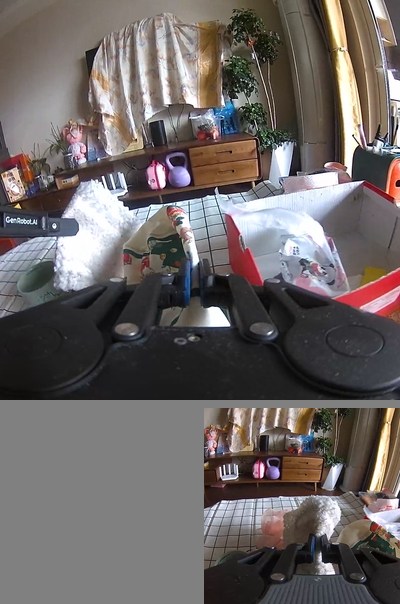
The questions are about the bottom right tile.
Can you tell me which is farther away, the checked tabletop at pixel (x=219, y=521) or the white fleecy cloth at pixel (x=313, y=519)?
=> the checked tabletop
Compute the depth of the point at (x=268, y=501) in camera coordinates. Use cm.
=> 53.8 centimeters
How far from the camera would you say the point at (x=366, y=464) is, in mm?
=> 1567 millimeters
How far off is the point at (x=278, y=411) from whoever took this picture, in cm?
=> 130.6 centimeters
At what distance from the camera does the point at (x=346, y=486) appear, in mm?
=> 1826 millimeters
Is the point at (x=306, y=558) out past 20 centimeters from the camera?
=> nope
